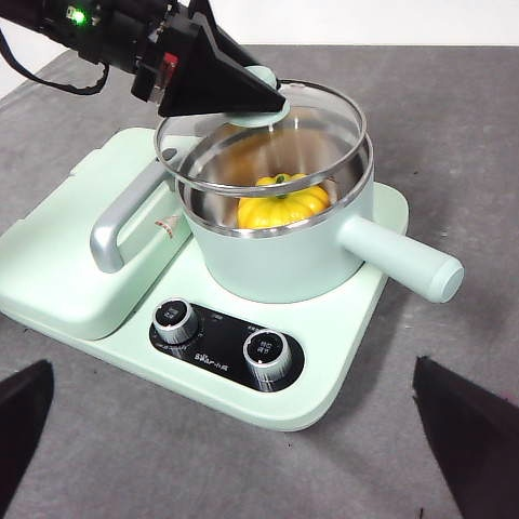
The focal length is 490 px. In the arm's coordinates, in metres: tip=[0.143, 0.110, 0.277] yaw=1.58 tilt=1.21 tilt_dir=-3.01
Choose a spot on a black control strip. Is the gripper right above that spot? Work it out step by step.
Black control strip: pixel (221, 347)
Going straight down, the gripper lands: below the picture
Offset right in the picture ≈ -0.068 m
Offset up in the picture ≈ 0.159 m
Picture right, in the arm's axes = (cos(yaw), sin(yaw)) = (cos(1.58), sin(1.58)) = (-0.009, 1.000)
Picture up, in the arm's axes = (-sin(yaw), cos(yaw)) = (-1.000, -0.009)
Move = offset right * picture right + offset up * picture up = -0.068 * (-0.009, 1.000) + 0.159 * (-1.000, -0.009) = (-0.158, -0.069) m
Target = tip + move = (0.143, 0.110) + (-0.158, -0.069) = (-0.015, 0.041) m
Length of the move = sqrt((-0.158)^2 + (-0.069)^2) = 0.172 m
Lined up (within 0.02 m)? 0.172 >= 0.02, so no
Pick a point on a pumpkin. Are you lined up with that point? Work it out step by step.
Pumpkin: pixel (281, 204)
Going straight down, the gripper lands: below the picture
Offset right in the picture ≈ -0.002 m
Offset up in the picture ≈ 0.251 m
Picture right, in the arm's axes = (cos(yaw), sin(yaw)) = (cos(1.58), sin(1.58)) = (-0.009, 1.000)
Picture up, in the arm's axes = (-sin(yaw), cos(yaw)) = (-1.000, -0.009)
Move = offset right * picture right + offset up * picture up = -0.002 * (-0.009, 1.000) + 0.251 * (-1.000, -0.009) = (-0.251, -0.004) m
Target = tip + move = (0.143, 0.110) + (-0.251, -0.004) = (-0.108, 0.106) m
Length of the move = sqrt((-0.251)^2 + (-0.004)^2) = 0.251 m
Lined up (within 0.02 m)? 0.251 >= 0.02, so no
